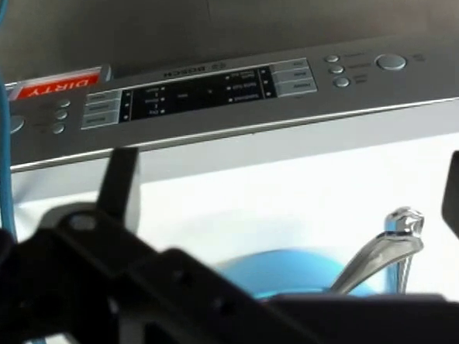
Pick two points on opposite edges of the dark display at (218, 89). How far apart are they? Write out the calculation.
Real span ≈ 12.0 cm
Edges: (120, 106), (272, 81)
Span in pixels = sqrt((272 - 120)^2 + (106 - 81)^2) = 154 px
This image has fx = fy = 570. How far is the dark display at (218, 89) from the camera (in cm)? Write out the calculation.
Distance = focal length * real span / span in pixels = 570 * 12.0 / 154 = 44.4 cm
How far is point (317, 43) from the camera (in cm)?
51.9
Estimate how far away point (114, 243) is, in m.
0.109
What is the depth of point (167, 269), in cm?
9.3
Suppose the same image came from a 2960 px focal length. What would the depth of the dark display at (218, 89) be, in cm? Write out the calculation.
Distance = focal length * real span / span in pixels = 2960 * 12.0 / 154 = 230.6 cm
